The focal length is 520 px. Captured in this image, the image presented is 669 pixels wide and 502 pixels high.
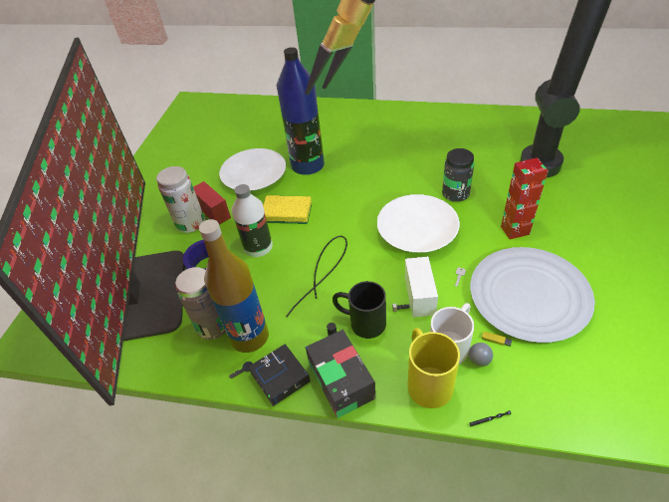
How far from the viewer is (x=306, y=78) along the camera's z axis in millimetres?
1155

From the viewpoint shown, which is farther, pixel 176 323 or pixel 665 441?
pixel 176 323

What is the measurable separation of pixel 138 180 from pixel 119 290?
329 millimetres

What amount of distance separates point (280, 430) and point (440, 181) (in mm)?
864

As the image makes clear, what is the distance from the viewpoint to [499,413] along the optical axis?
85.5 cm

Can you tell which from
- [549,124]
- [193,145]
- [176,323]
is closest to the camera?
[176,323]

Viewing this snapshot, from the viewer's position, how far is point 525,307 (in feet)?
3.260

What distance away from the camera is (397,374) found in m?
0.926

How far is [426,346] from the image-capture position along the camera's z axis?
87.2cm

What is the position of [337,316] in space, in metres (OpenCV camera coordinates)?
(0.007, 0.130, 1.022)

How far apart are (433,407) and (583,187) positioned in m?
0.685

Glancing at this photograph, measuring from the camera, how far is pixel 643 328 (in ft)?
3.100

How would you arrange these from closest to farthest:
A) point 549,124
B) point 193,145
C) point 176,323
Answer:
point 176,323 < point 549,124 < point 193,145

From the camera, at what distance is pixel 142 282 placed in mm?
1111

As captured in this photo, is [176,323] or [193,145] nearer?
[176,323]

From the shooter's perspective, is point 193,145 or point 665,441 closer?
point 665,441

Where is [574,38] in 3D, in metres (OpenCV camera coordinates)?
(0.480, -0.424, 1.015)

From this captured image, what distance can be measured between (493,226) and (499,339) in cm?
30.4

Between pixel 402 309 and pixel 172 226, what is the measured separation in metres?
0.590

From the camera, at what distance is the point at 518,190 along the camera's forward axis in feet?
3.372

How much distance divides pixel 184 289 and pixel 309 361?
0.254 m

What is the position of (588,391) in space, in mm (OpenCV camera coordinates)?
(436, 242, 872)

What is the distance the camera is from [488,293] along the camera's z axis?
1.017 m
